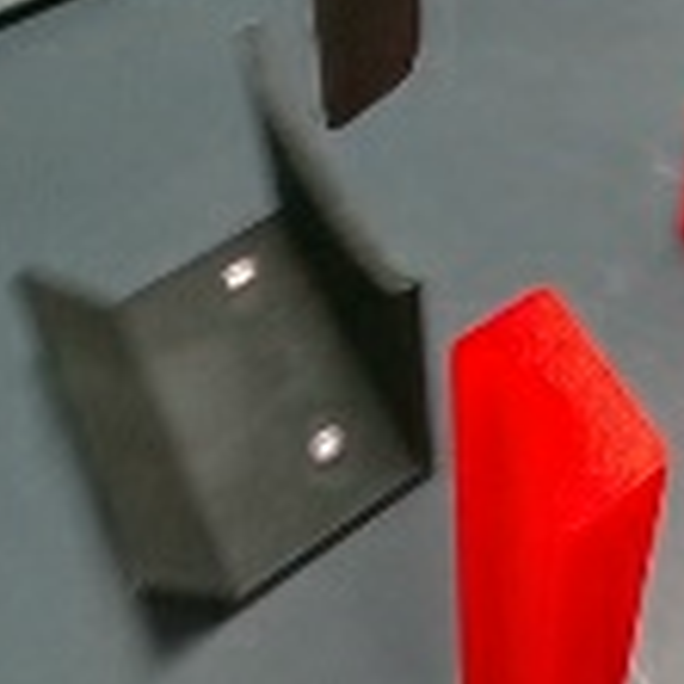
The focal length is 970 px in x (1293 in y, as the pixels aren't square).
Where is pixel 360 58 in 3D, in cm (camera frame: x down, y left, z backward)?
(-3.1, -0.3, -14.8)

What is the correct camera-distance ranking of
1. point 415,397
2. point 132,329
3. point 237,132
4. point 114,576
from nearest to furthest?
point 415,397
point 114,576
point 132,329
point 237,132

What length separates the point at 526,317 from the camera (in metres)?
0.182

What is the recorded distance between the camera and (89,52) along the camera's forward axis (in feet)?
1.643

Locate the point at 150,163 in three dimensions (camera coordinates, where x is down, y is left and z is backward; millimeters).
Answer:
(-59, 83, -454)

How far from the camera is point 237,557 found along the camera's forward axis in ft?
1.097

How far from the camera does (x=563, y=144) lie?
43.0 cm

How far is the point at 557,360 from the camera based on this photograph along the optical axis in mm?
176

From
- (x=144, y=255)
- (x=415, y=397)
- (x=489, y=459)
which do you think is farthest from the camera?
(x=144, y=255)

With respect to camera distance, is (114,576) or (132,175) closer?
(114,576)

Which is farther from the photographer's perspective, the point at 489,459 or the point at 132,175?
the point at 132,175

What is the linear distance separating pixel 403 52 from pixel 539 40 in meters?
0.337

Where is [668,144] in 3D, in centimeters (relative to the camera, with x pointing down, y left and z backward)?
(-6.7, -14.6, -42.3)

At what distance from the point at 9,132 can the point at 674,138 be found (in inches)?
11.96

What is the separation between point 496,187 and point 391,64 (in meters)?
0.277

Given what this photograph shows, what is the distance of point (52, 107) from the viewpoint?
0.481 m

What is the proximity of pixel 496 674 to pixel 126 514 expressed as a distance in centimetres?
13.1

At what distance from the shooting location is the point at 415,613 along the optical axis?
0.322 meters

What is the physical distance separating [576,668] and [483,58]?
0.318 meters

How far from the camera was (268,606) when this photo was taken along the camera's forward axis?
33.1 cm

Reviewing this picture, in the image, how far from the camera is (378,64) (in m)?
0.150

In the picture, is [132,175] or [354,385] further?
[132,175]

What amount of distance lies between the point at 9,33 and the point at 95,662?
0.919 feet
